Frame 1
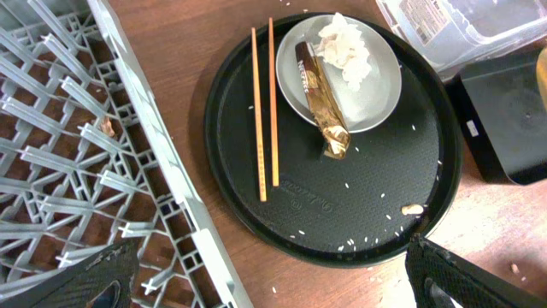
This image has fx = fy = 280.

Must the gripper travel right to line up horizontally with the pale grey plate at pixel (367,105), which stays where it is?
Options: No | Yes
Yes
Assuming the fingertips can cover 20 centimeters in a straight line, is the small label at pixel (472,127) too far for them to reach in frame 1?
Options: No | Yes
Yes
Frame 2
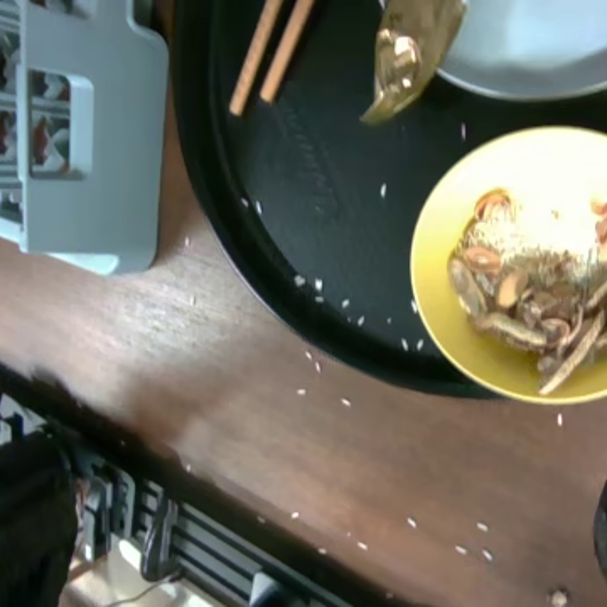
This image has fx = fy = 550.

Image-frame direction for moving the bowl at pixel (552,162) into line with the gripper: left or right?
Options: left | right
left
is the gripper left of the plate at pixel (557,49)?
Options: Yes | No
Yes
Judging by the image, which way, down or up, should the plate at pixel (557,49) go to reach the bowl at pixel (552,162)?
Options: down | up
down
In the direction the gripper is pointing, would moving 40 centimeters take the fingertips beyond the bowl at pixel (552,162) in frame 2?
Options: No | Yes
Yes
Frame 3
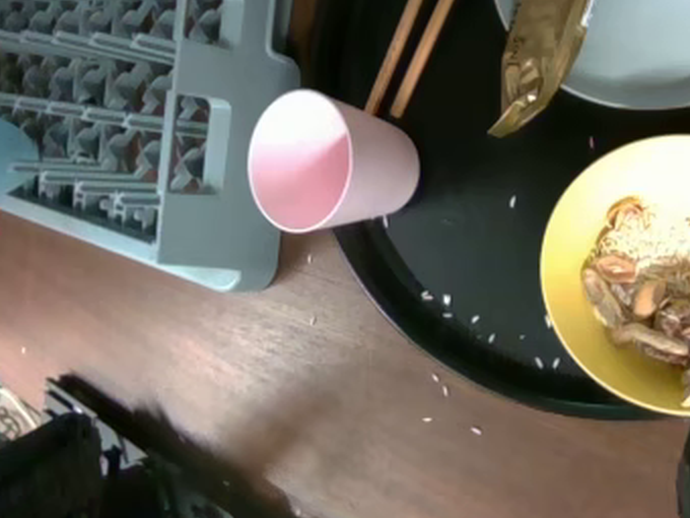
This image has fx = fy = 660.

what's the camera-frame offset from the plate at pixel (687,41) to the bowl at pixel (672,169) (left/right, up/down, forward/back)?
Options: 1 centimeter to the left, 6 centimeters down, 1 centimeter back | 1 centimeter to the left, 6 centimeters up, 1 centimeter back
1 centimeter to the left, 6 centimeters down, 1 centimeter back
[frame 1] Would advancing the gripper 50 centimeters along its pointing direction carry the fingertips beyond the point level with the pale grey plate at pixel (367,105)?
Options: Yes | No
Yes
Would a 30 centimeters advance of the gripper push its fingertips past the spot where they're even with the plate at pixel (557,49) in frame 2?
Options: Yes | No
Yes
